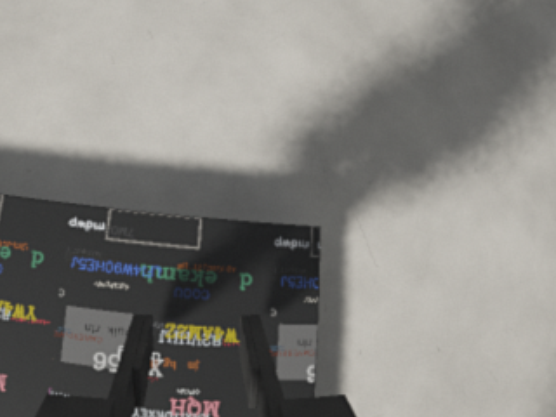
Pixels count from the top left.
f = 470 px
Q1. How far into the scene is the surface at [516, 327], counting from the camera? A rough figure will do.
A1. 8in

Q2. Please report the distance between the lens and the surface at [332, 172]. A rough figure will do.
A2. 8in

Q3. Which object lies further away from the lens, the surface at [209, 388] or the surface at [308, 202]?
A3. The surface at [308, 202]

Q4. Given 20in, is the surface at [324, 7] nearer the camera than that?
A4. Yep

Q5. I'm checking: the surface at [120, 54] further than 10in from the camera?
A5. Nope

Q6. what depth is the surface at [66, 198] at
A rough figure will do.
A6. 7in

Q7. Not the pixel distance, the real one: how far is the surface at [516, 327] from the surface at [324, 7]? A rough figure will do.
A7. 7in

